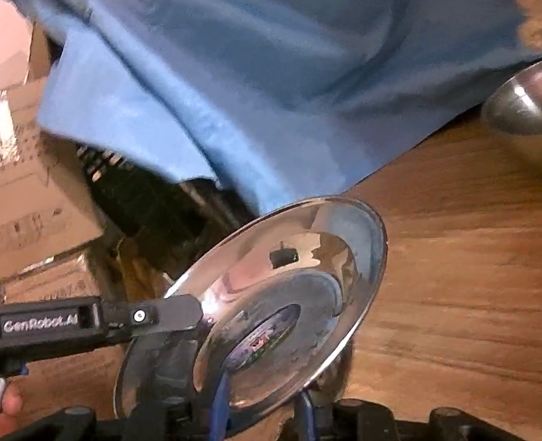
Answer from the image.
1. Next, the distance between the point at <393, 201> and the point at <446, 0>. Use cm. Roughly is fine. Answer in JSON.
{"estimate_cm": 20}
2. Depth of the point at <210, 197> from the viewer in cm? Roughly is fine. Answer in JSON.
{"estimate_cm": 44}
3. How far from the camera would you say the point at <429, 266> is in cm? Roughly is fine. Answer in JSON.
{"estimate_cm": 27}
